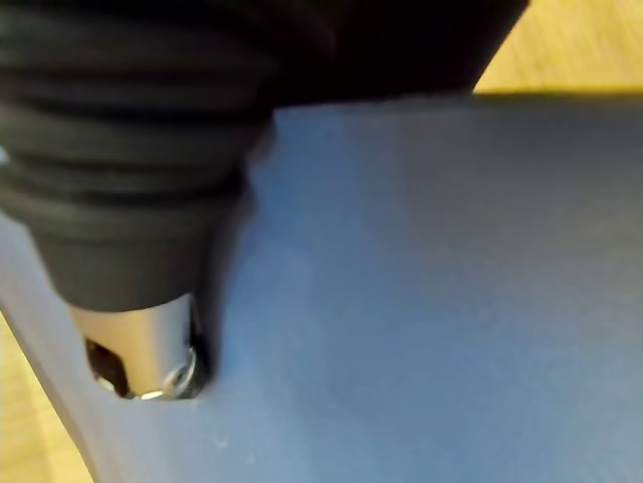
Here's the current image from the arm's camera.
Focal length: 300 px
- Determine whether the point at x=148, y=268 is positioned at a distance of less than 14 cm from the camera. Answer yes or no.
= yes
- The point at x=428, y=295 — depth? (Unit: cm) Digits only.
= 9.1
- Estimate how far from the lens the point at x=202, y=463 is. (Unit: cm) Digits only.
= 16.7
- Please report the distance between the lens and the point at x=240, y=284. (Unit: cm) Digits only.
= 11.3
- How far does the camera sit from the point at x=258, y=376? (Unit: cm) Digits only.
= 12.6
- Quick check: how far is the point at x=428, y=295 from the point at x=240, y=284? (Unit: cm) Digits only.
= 6.6
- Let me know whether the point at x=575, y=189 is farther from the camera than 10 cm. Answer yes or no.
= no
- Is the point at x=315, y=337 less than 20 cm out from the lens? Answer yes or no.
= yes
